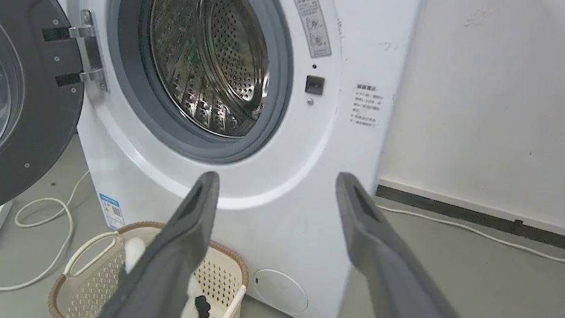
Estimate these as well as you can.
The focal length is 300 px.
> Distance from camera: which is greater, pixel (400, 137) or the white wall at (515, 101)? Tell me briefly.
That would be pixel (400, 137).
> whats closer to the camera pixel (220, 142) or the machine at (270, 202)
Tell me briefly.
The machine at (270, 202), I think.
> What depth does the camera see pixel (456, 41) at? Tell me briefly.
The depth is 71.1 centimetres.
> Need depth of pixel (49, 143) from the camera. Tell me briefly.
Looks like 48.3 centimetres.
